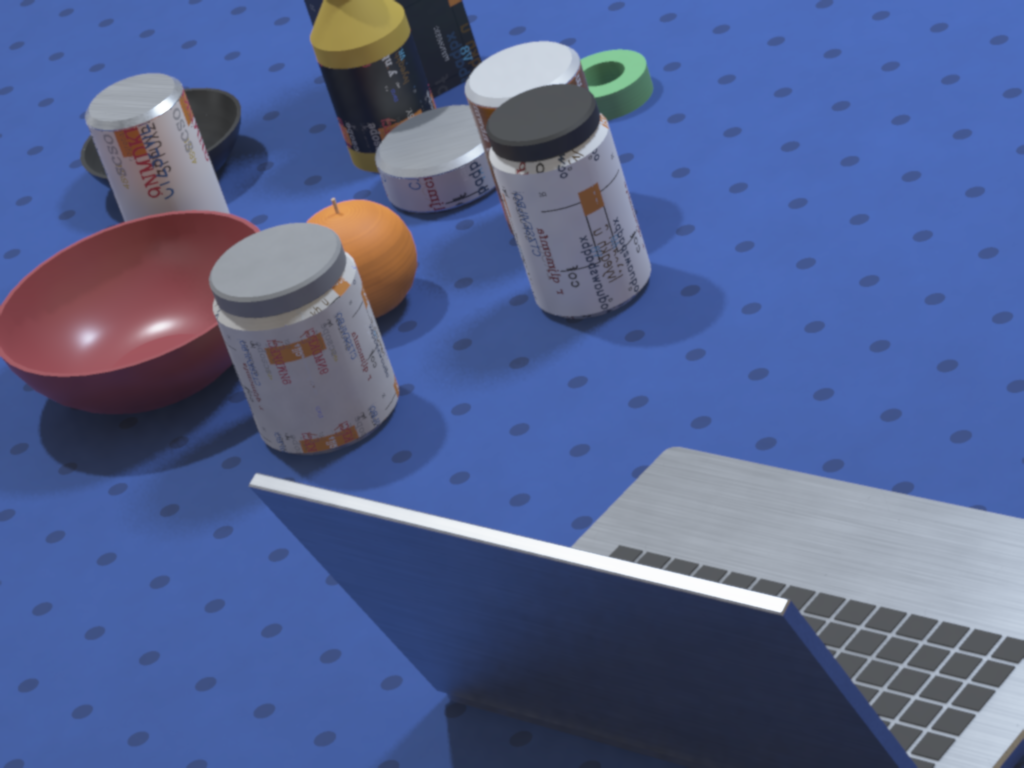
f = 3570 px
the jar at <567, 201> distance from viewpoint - 6.9 ft
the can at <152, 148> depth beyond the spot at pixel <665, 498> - 1.1 ft
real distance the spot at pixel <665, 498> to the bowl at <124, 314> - 1.6 ft
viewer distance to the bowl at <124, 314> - 7.5 ft
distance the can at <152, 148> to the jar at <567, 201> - 1.0 ft
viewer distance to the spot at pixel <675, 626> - 5.3 ft
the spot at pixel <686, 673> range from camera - 5.5 ft
